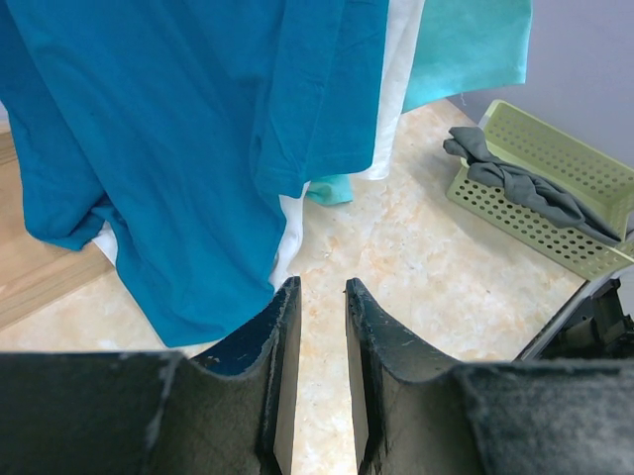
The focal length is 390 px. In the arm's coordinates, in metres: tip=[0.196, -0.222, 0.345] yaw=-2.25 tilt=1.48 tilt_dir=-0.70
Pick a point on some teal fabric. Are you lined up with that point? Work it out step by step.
Teal fabric: pixel (472, 47)
Going straight down, the gripper lands at: (269, 426)
Gap right in the picture ≈ 0.142 m
Gap up in the picture ≈ 0.273 m
Picture right, in the arm's axes = (cos(yaw), sin(yaw)) = (cos(-2.25), sin(-2.25)) = (-0.628, -0.778)
Picture up, in the arm's axes = (-sin(yaw), cos(yaw)) = (0.778, -0.628)
Move = gap right × picture right + gap up × picture up = 0.142 × (-0.628, -0.778) + 0.273 × (0.778, -0.628) = (0.123, -0.282) m
New position = tip + move = (0.196, -0.222) + (0.123, -0.282) = (0.319, -0.504) m
Distance to move = √(0.123² + (-0.282)²) = 0.308 m
Lined up (within 0.02 m)? 0.308 ≥ 0.02, so no
